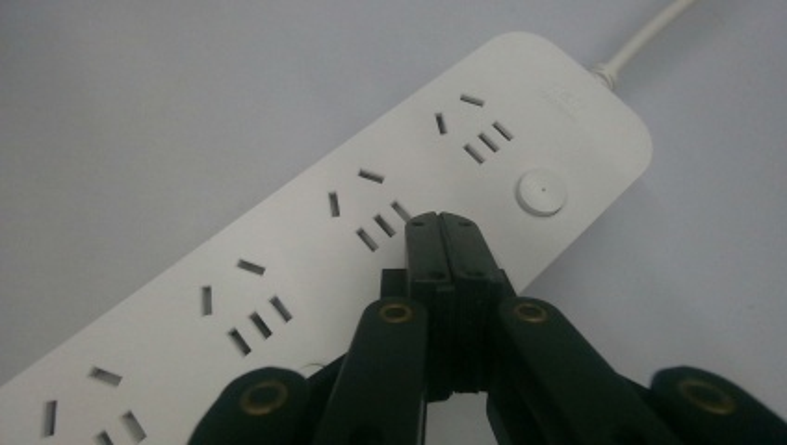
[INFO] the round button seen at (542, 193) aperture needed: 0.015m.
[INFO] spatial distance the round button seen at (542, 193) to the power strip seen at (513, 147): 0.017m.
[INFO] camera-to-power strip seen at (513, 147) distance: 0.124m.
